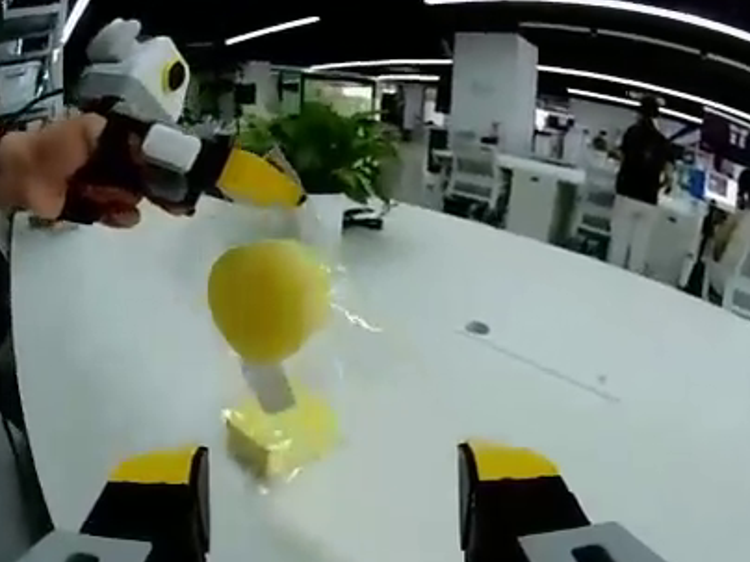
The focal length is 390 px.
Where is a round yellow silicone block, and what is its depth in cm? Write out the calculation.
Pixel: (266, 284)
Edge pixels: (220, 333), (316, 259)
Span in the image = sqrt((316 - 220)^2 + (333 - 259)^2) = 121 px
Real span ≈ 7.9 cm
Depth = focal length * real span / span in the image = 390 * 7.9 / 121 = 25.5 cm
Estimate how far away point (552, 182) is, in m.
2.750
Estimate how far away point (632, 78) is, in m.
4.067
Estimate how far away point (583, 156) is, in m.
4.610
